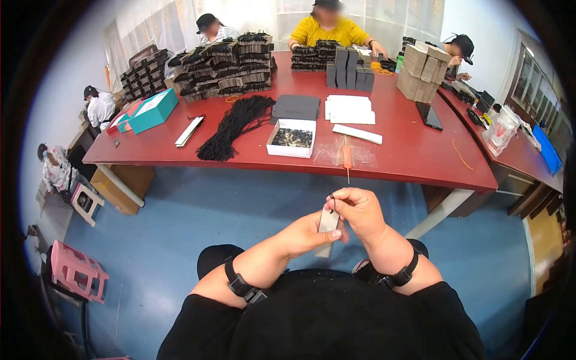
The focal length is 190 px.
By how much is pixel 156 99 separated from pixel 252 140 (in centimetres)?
52.9

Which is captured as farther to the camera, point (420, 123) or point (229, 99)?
point (229, 99)

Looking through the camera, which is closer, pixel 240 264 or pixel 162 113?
pixel 240 264

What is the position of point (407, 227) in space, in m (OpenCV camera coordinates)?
(0.744, 0.271, 1.076)

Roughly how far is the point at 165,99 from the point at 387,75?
3.365 feet

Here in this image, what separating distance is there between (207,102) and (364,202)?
0.692 m

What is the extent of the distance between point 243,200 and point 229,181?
211 millimetres

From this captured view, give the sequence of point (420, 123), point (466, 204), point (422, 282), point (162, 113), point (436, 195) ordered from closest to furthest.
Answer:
point (422, 282) → point (420, 123) → point (162, 113) → point (466, 204) → point (436, 195)

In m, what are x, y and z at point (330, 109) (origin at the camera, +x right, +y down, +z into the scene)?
(0.088, -0.213, 0.472)

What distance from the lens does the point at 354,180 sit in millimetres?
1330

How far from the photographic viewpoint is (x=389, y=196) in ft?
4.086

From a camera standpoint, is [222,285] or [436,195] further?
[436,195]

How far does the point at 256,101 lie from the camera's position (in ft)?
1.765

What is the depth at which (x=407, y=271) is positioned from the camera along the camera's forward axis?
0.283 m

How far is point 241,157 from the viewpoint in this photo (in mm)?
411

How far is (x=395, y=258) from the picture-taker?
0.290 meters

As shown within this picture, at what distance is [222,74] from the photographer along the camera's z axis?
0.550 meters

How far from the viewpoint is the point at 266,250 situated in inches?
12.33

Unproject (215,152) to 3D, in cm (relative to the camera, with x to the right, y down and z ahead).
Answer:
(-19.6, -8.3, 40.0)

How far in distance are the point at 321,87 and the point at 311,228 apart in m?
0.694

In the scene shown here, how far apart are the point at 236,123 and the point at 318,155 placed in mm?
243

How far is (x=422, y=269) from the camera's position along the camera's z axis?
11.27 inches

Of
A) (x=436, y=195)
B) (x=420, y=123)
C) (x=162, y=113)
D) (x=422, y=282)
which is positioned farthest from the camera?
(x=436, y=195)
